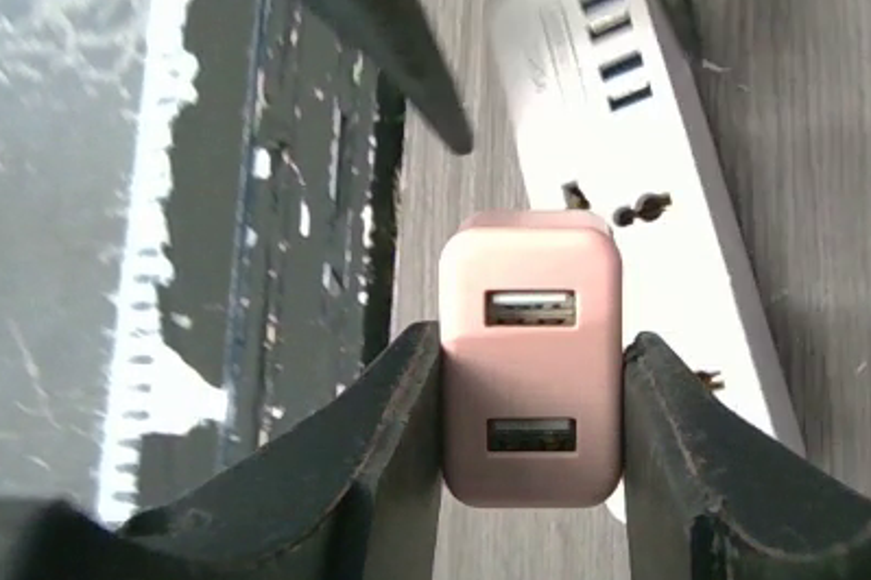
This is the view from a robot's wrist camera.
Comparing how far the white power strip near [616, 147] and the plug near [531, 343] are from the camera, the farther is the white power strip.
